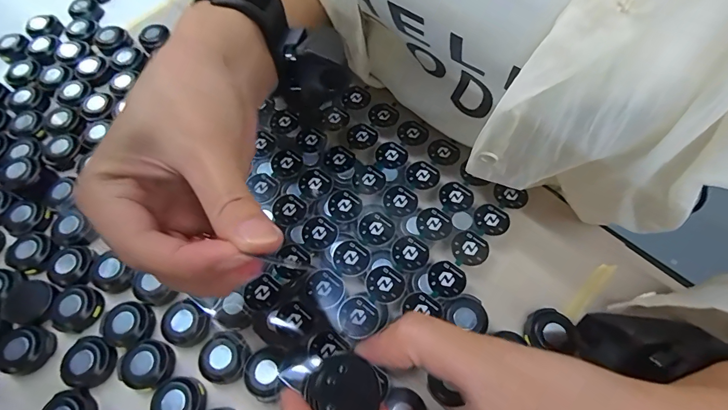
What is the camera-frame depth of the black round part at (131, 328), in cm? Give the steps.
Opposite edges: (101, 324), (155, 324)
Real size across the line of sight ~ 3.5 cm
Size in the image = 155 - 101 = 54 px
Focal length ~ 370 px
Distance = focal length * real size / size in the image = 370 * 3.5 / 54 = 24.0 cm
